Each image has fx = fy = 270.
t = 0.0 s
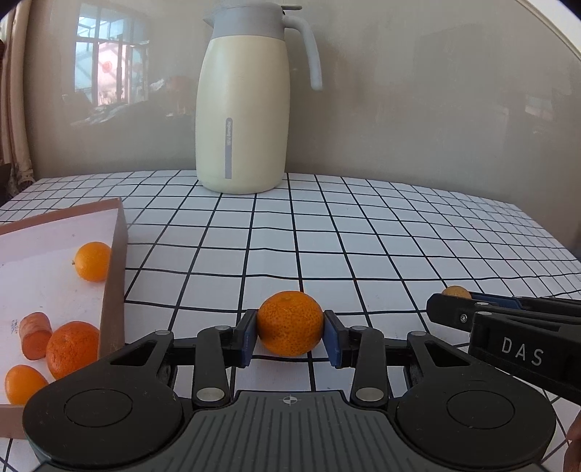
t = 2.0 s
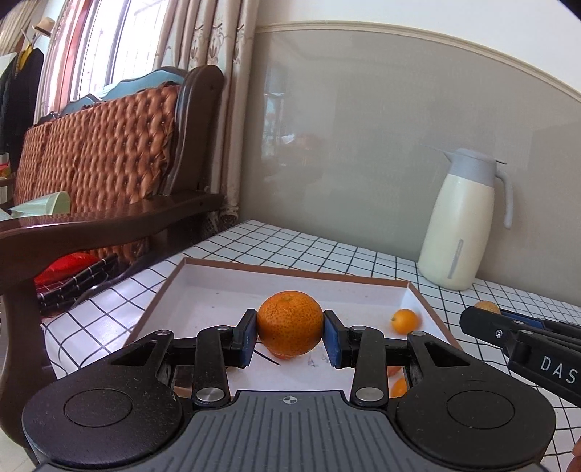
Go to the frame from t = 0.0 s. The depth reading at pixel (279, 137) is 0.346 meters.
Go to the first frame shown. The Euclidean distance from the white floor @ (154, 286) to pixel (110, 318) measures 0.073 meters.
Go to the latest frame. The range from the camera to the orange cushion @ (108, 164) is 0.609 meters.
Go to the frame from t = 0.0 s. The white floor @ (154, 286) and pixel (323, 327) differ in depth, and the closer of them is pixel (323, 327).
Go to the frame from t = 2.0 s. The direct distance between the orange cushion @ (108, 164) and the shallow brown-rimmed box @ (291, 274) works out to 0.627 meters.
